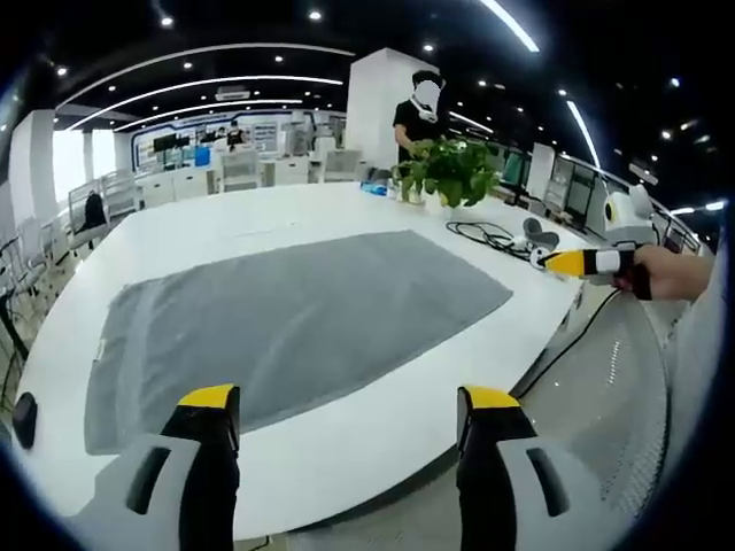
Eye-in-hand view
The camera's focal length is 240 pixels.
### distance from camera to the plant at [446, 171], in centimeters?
71.5 cm.

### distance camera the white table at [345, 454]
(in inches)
Maybe 6.7 in.

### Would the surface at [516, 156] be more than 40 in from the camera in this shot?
yes

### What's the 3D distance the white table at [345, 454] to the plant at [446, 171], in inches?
Roughly 31.6 in in a straight line.

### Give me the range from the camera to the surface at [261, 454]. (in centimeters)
Estimated at 15.6 cm.

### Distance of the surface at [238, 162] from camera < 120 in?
yes

